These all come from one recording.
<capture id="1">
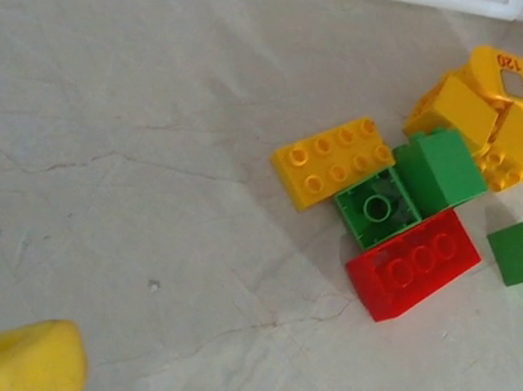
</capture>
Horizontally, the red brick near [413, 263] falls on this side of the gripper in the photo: right
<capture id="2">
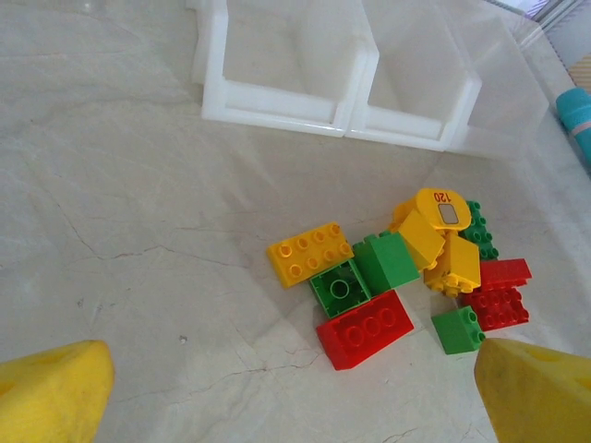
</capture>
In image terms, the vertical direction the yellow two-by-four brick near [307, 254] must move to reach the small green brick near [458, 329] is down.
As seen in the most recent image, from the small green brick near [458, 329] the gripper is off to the left.
